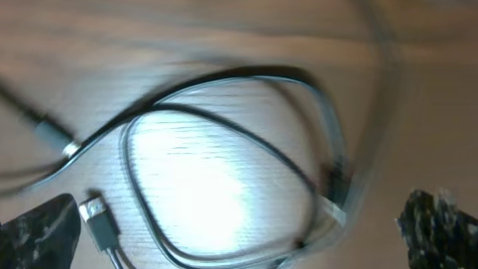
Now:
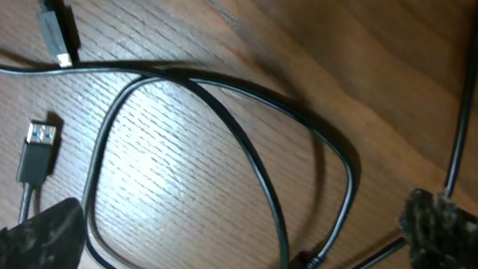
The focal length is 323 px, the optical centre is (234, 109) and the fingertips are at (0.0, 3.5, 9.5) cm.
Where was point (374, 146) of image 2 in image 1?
[312, 58]
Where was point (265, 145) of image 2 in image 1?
[238, 110]
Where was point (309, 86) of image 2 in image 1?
[239, 50]
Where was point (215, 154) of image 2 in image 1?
[212, 140]
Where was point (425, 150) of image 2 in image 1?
[350, 35]
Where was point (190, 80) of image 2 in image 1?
[161, 103]
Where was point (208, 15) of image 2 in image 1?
[140, 51]
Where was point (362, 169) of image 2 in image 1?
[317, 78]
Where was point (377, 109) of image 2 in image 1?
[298, 32]
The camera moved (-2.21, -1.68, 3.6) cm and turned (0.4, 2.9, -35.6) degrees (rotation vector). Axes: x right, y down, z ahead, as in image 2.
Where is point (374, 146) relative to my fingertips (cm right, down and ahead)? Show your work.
In image 1: (312, 58)
Lens distortion: small
With the camera's turn undone = (312, 58) rotated by (-0.4, -2.9, 35.6) degrees = (310, 110)
Shift in x = 310 - 374 = -64 px
Pixels from centre = 310 - 234 = 76 px
Depth = (focal length × move right - pixels from centre × move ahead) / shift = (323 × (-2.21) - 76 × 3.6) / (-64) = (-713.83 - 273.6) / (-64) = -987.43 / (-64) = 15.4 cm
Right of the camera = (x - centre x) × depth / focal length = (374 - 234) × 15.4 / 323 = 6.7 cm
Down from the camera = (y - centre y) × depth / focal length = (146 - 109) × 15.4 / 323 = 1.8 cm
Offset = (right, down, depth) - fingertips = (6.7, 1.8, 15.4) - (0.0, 3.5, 9.5) = (6.7, -1.7, 5.9) cm
If I closed now, would that point be between the fingertips? no
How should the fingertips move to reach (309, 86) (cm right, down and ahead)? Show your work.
In image 1: (239, 50)
Lens distortion: small
With the camera's turn undone = (239, 50) rotated by (-0.4, -2.9, 35.6) degrees = (256, 61)
Shift in x = 256 - 309 = -53 px
Pixels from centre = 256 - 234 = 22 px
Depth = (focal length × move right - pixels from centre × move ahead) / shift = (323 × (-2.21) - 22 × 3.6) / (-53) = (-713.83 - 79.2) / (-53) = -793.03 / (-53) = 15.0 cm
Right of the camera = (x - centre x) × depth / focal length = (309 - 234) × 15.0 / 323 = 3.5 cm
Down from the camera = (y - centre y) × depth / focal length = (86 - 109) × 15.0 / 323 = -1.1 cm
Offset = (right, down, depth) - fingertips = (3.5, -1.1, 15.0) - (0.0, 3.5, 9.5) = (3.5, -4.6, 5.5) cm
If I closed now, would that point be between the fingertips? no
